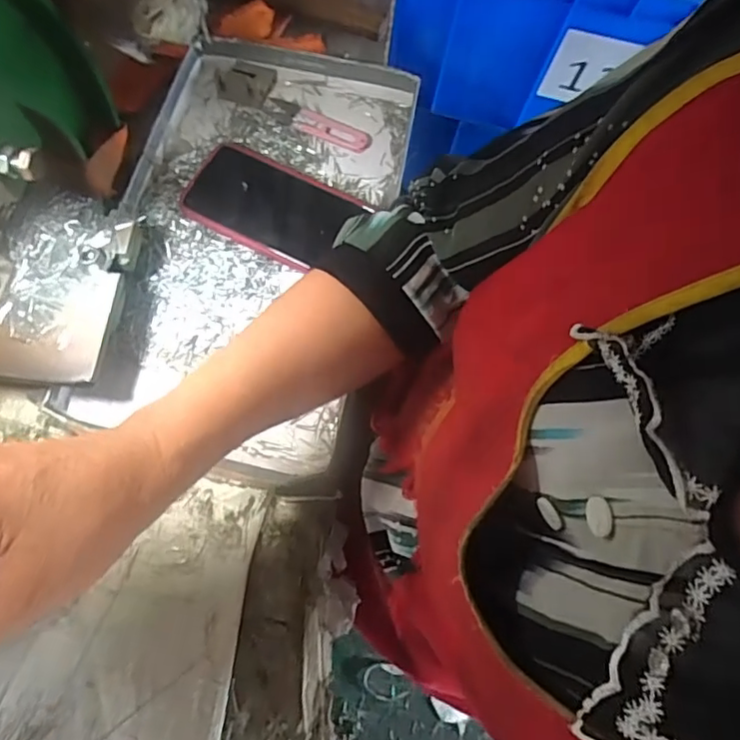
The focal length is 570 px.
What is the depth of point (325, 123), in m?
0.512
